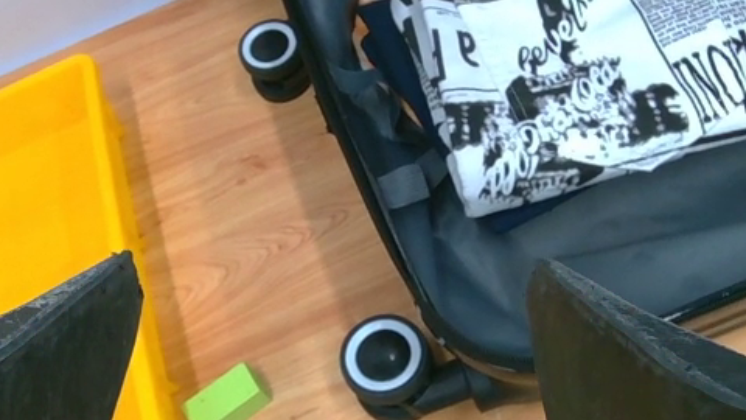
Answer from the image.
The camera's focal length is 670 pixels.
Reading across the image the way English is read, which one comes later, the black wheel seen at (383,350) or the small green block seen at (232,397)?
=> the black wheel
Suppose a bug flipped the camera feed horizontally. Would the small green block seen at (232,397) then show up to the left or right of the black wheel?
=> right
